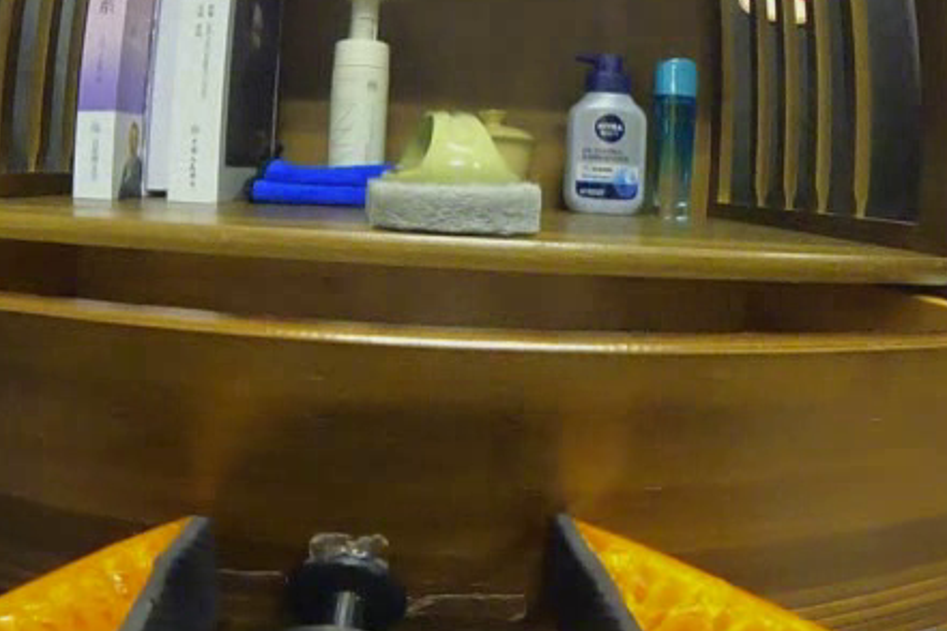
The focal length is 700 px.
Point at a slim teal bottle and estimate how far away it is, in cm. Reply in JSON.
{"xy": [677, 78], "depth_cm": 49.8}
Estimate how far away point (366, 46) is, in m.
0.506
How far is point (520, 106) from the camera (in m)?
0.605
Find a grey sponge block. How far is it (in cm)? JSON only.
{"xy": [411, 207], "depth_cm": 28.4}
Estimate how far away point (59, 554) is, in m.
0.148
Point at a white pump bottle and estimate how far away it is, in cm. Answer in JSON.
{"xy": [353, 56], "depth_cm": 50.6}
